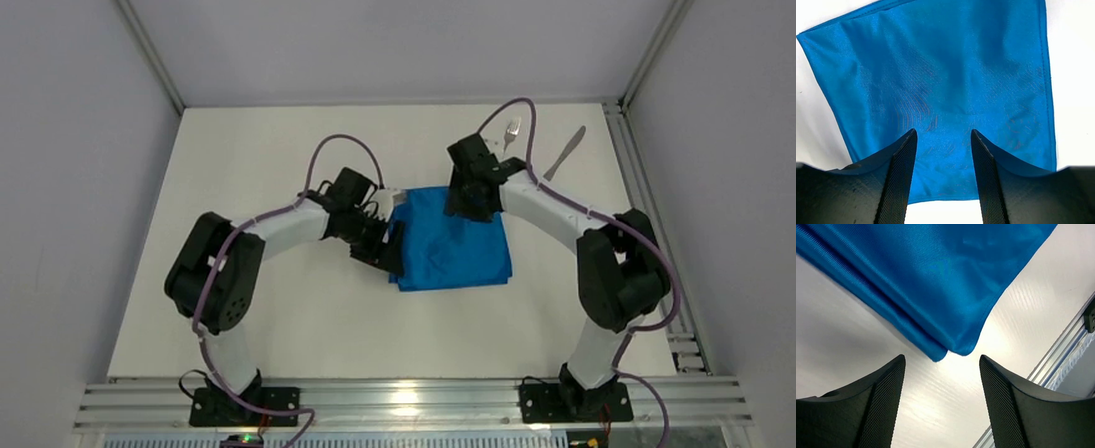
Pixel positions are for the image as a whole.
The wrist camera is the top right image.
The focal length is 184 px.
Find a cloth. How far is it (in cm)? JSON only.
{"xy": [945, 84], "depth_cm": 20.1}
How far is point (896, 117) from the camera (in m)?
0.225
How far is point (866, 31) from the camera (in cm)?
19.3
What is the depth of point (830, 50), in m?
0.206
